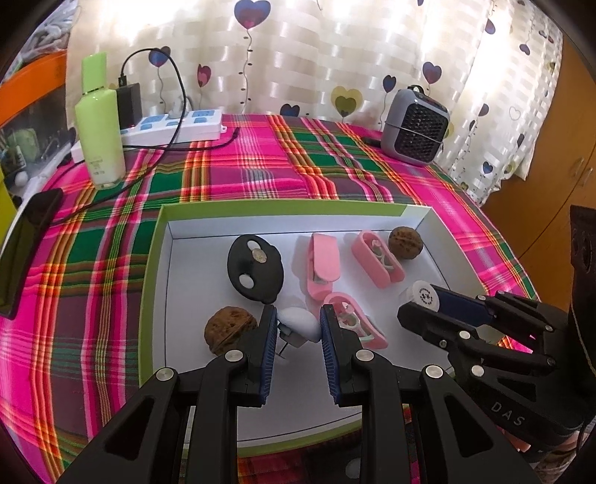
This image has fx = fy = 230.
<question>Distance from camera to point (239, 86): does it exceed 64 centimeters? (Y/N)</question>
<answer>N</answer>
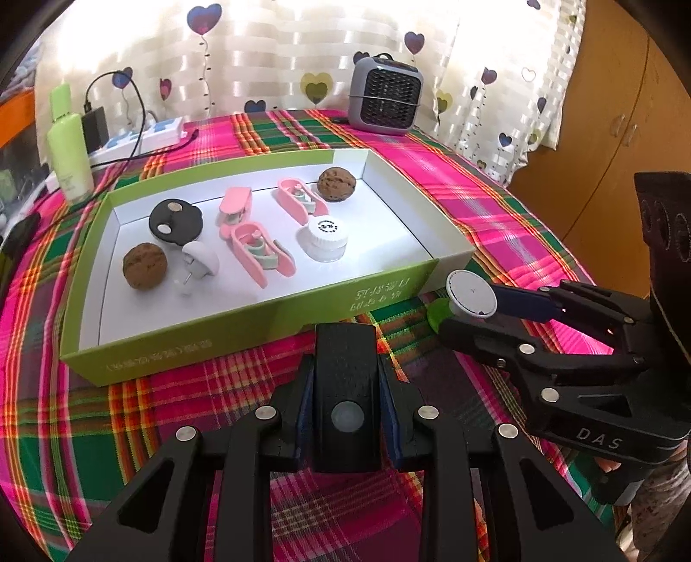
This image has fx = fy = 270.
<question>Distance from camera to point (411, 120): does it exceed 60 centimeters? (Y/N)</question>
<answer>N</answer>
